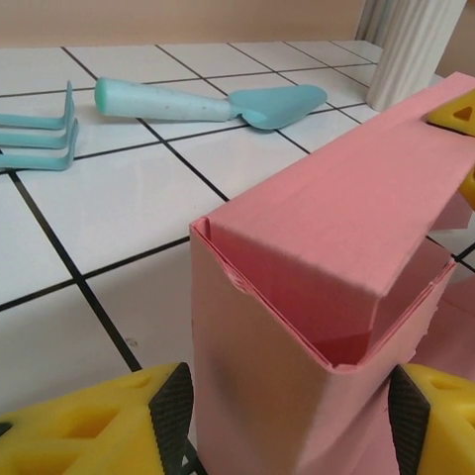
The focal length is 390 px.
<question>Determine how far the end effector tips are from the ribbed white vase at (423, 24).
(A) 19.4 cm (B) 38.5 cm (C) 5.0 cm (D) 9.8 cm</question>
<answer>B</answer>
<question>Along the gripper's pointing direction, would the teal trowel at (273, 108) lie beyond a 50 cm advance?
(A) No (B) Yes</question>
<answer>A</answer>
<question>Looking at the image, how far left or right of the fingertips is the teal trowel?</question>
<answer>left by 1.3 cm</answer>
